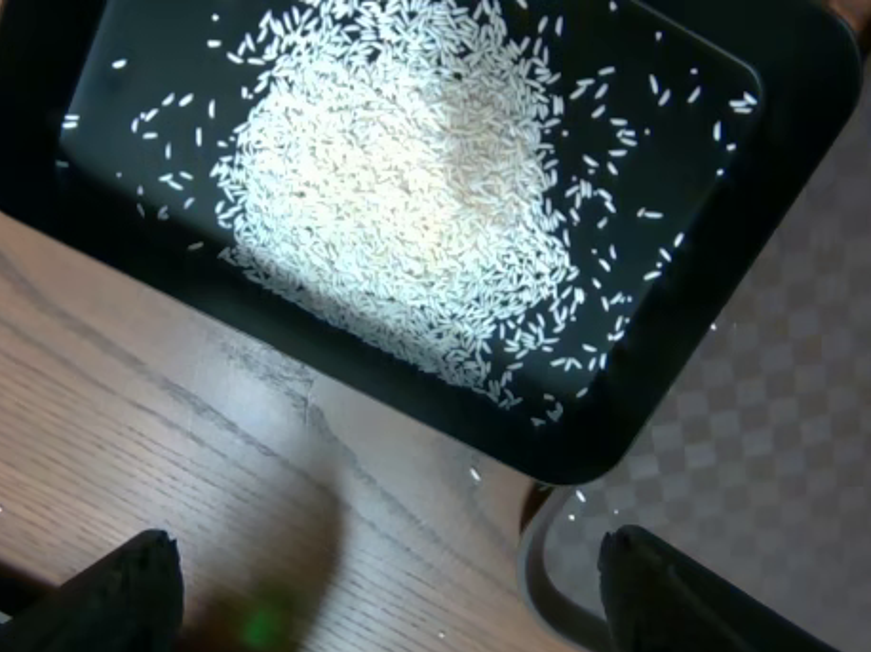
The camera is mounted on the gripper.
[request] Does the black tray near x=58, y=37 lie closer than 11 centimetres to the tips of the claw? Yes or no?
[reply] no
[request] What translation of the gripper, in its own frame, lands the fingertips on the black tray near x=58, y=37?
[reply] left 12.2 centimetres, up 7.4 centimetres, forward 18.6 centimetres
